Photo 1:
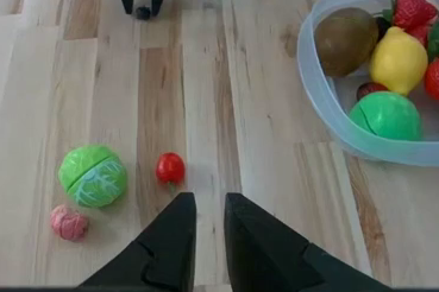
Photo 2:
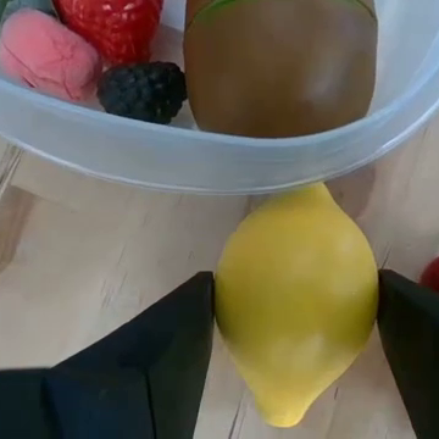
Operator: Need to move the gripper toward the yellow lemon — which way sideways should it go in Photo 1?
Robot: right
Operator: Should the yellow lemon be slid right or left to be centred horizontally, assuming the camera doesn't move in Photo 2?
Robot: left
